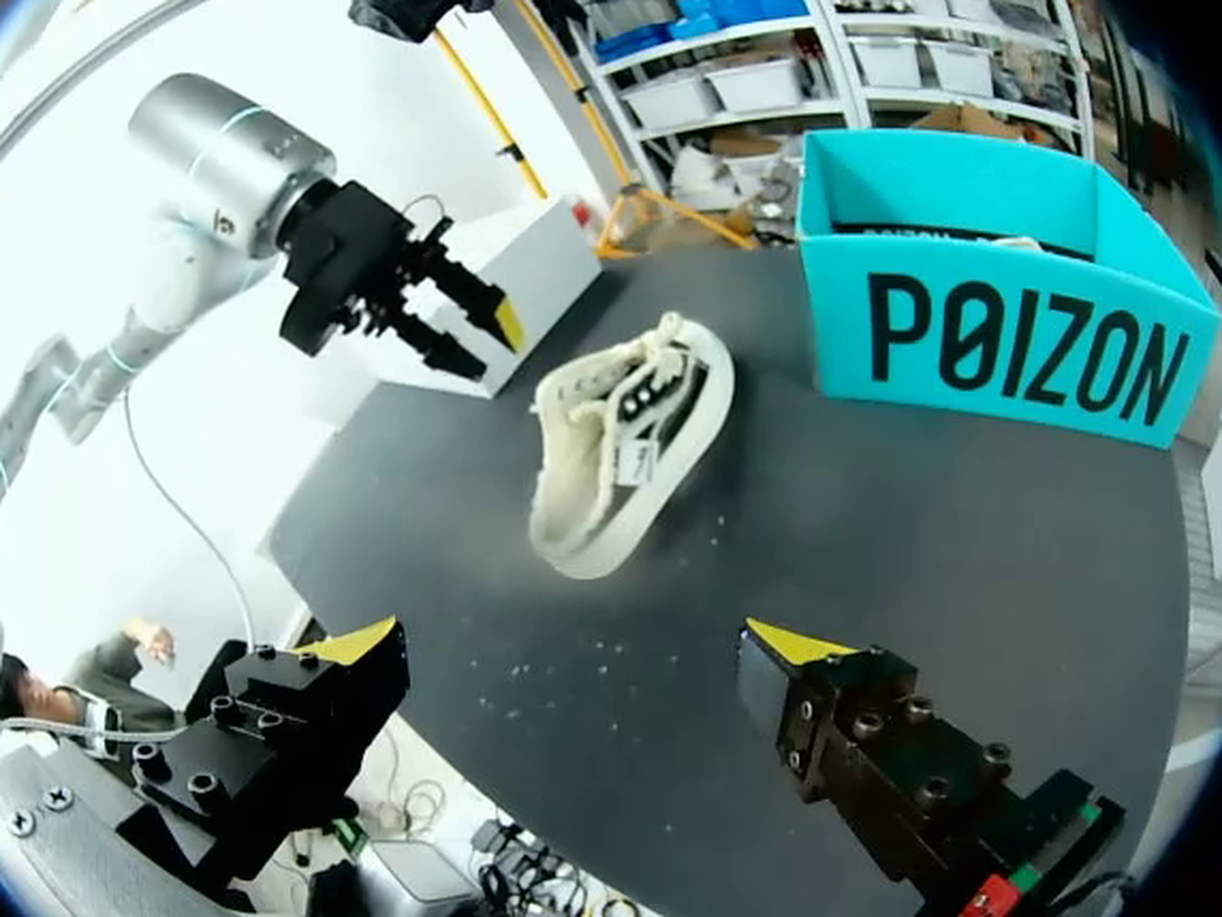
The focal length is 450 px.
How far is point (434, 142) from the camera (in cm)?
155.5
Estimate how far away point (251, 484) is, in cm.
131.5
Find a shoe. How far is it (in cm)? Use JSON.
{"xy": [637, 411], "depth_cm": 32.9}
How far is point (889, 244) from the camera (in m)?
0.207
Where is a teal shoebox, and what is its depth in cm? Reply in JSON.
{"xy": [941, 347], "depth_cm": 23.9}
